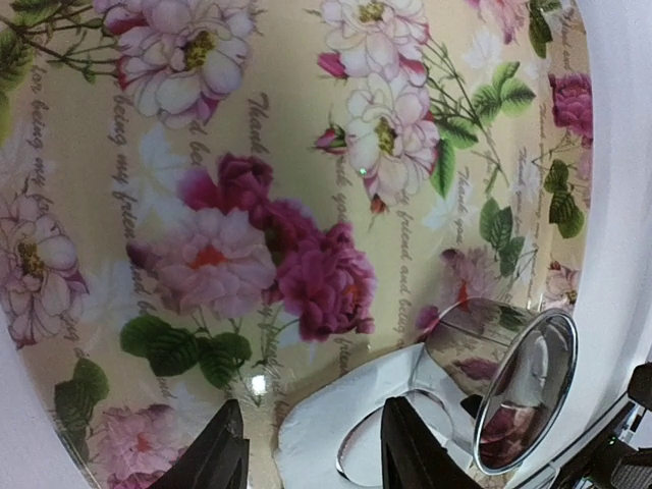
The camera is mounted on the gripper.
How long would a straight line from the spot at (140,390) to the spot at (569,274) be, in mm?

182 mm

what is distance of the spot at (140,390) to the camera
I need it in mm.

87 mm

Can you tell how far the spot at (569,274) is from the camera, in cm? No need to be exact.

14 cm

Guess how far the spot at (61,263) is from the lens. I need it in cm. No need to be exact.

7 cm

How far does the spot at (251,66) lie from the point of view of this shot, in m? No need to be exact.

0.08 m

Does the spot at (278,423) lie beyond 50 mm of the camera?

yes

